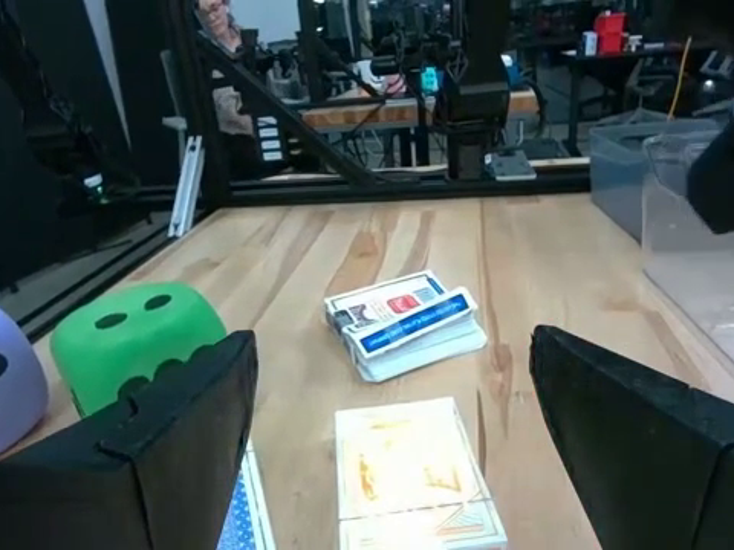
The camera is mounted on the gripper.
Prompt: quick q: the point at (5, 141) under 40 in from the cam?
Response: no

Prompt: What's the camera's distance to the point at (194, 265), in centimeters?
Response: 53.7 cm

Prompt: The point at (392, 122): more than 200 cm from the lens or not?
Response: no

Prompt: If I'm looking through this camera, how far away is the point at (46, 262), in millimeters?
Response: 2795 mm

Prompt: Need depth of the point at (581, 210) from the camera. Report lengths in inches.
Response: 22.7 in

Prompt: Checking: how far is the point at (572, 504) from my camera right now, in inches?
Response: 9.2 in

